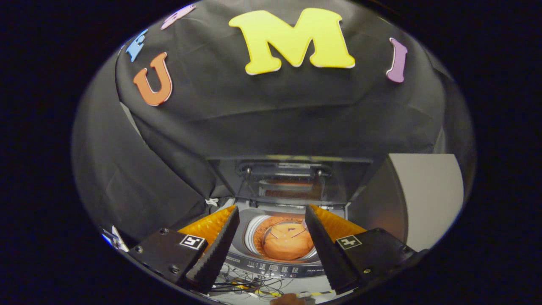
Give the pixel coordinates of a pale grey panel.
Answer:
(423, 195)

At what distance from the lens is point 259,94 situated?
0.46 m

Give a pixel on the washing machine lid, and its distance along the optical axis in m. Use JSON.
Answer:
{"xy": [292, 178], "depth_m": 0.268}

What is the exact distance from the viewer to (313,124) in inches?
22.17

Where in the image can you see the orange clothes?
(287, 241)

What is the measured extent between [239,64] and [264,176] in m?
0.42

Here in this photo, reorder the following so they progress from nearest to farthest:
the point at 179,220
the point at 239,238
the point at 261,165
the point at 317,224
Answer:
1. the point at 317,224
2. the point at 261,165
3. the point at 239,238
4. the point at 179,220

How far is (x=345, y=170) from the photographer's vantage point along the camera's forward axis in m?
0.24

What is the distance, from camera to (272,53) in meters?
0.32

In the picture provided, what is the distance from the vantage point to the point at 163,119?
535 millimetres

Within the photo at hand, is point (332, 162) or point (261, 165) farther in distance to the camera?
point (261, 165)

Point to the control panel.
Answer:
(275, 268)

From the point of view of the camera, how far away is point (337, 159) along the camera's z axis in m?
0.23

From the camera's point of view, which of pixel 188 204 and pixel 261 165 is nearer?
pixel 261 165

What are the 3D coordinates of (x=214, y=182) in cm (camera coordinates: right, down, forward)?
(-51.9, 28.2, 107.7)

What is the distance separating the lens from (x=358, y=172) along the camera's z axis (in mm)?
242

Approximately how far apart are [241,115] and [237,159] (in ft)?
1.12

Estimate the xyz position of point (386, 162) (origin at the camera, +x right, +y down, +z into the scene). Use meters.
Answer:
(0.247, 0.020, 0.226)

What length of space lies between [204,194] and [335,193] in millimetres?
1129

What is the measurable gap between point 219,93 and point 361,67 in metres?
0.55

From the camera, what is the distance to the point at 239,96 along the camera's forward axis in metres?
0.47
